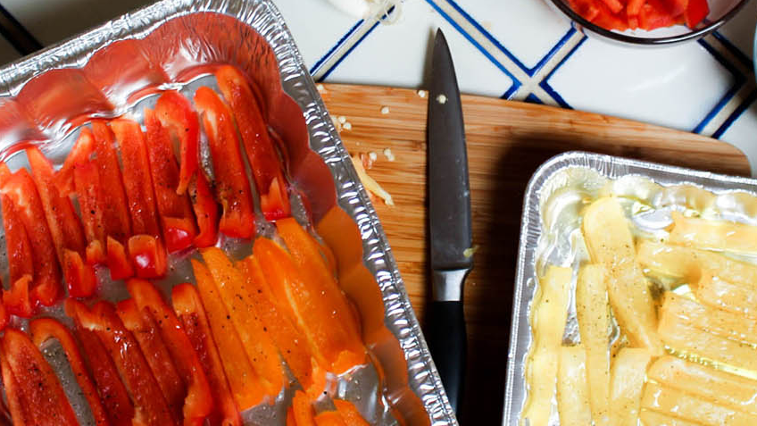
[request] Estimate how far the kitchen knife at (445, 221) lies from the wooden cutting board at (493, 296) in the physical scene.
A: 5.4 cm
B: 8.9 cm
[reply] A
[request] Jaw opening for the kitchen knife at (445, 221)?
[reply] 2.2 cm
[request] Give me the depth of the wooden cutting board at (493, 296).
A: 64.0 cm
B: 32.6 cm
C: 89.8 cm
D: 45.7 cm
[reply] A
